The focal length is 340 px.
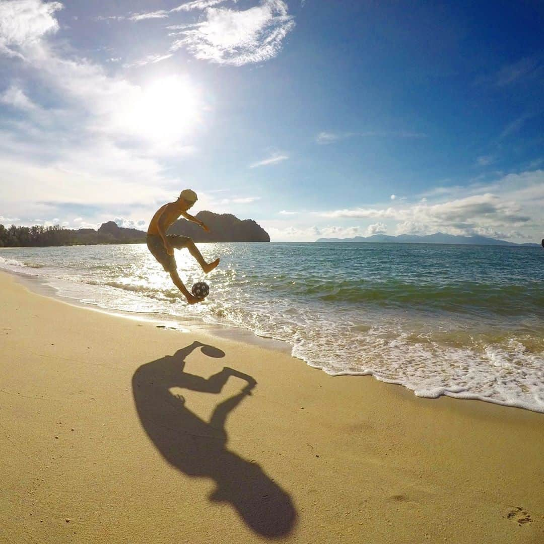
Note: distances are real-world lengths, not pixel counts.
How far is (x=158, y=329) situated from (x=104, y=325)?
1.13 meters

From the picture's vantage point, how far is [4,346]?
5.15 m

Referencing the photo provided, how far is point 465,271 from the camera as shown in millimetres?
26766

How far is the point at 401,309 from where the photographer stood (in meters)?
11.2

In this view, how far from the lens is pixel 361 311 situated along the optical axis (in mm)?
10766

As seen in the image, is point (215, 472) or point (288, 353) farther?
point (288, 353)

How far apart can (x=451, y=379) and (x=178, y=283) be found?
19.7ft

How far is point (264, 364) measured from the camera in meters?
5.46

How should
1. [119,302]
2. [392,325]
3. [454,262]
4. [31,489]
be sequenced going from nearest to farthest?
[31,489] < [392,325] < [119,302] < [454,262]

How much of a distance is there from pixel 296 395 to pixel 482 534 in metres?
2.37

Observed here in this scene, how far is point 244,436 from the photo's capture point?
3232 millimetres

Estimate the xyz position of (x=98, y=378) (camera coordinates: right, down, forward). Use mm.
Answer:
(-2227, 1361, 4320)

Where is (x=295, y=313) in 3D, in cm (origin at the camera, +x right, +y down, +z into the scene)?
(71, 125, 1022)

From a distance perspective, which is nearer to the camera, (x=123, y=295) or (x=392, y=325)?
(x=392, y=325)

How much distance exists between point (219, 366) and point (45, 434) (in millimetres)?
2532

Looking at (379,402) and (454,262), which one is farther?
(454,262)

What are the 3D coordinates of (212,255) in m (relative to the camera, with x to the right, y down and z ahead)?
(-11.04, -3.15, 62.78)

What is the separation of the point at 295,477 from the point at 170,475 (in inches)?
38.3

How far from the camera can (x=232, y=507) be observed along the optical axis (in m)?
2.31

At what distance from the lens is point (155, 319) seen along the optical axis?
27.8 feet

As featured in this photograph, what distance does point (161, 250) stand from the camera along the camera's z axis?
7.79 metres

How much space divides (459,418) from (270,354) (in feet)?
10.0

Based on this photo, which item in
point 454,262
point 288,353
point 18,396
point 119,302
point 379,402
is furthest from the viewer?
point 454,262
